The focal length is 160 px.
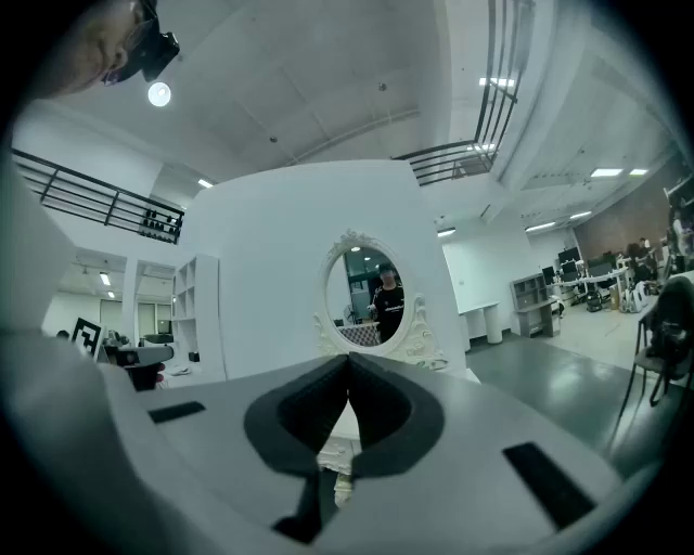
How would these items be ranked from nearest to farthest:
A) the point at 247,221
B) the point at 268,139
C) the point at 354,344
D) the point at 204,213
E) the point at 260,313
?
1. the point at 354,344
2. the point at 260,313
3. the point at 247,221
4. the point at 204,213
5. the point at 268,139

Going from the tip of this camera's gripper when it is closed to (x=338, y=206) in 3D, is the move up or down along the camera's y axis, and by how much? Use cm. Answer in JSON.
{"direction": "up", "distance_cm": 50.8}

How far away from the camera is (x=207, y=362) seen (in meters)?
1.18

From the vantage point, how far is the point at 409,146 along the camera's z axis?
3.89 m

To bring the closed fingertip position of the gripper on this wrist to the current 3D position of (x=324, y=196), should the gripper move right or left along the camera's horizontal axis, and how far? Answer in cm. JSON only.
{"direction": "left", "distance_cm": 14.4}

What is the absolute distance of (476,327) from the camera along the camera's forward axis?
115.93 inches

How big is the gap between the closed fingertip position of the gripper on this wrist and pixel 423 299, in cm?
74.4

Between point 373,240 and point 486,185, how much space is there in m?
2.82

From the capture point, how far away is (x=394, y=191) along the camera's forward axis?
909 millimetres

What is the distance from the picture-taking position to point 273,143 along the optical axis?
357.2 centimetres

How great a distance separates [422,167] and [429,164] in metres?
0.19

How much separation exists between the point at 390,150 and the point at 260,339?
5506 millimetres

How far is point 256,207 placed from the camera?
1.40m

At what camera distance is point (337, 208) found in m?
1.03

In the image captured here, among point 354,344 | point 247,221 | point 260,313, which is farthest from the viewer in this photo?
point 247,221

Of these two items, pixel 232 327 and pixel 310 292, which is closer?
pixel 310 292

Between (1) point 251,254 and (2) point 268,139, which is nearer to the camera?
(1) point 251,254

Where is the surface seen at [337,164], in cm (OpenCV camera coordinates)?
(-6.4, -84.8, 110.5)

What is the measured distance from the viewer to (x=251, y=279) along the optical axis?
1.28 m

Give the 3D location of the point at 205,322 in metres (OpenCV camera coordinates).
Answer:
(-1.378, 0.459, 1.284)

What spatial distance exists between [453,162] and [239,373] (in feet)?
13.91

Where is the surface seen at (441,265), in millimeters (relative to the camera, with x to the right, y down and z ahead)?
(485, -54, 763)

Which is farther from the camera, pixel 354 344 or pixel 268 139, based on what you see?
pixel 268 139

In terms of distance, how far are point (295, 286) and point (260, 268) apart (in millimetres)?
416

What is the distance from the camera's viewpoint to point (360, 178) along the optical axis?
3.302 ft

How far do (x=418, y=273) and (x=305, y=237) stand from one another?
75.4 centimetres

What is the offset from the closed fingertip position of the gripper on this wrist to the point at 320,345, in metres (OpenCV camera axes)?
(-0.144, 0.356, 0.808)
